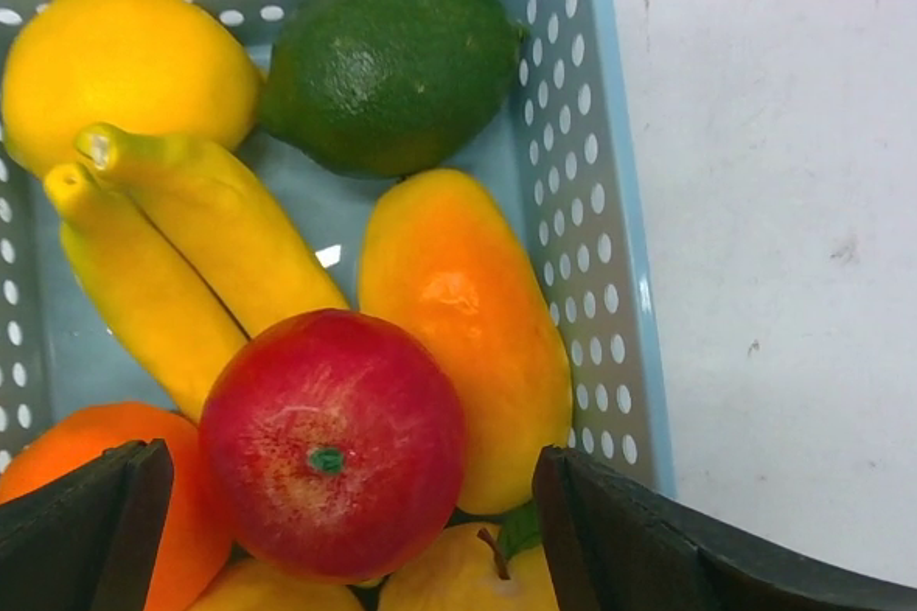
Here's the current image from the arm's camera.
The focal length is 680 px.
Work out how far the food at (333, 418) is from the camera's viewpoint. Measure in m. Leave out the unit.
0.161

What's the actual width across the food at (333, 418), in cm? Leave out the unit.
6.7

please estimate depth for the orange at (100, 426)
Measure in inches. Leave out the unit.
7.8

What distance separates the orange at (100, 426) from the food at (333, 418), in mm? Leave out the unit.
81

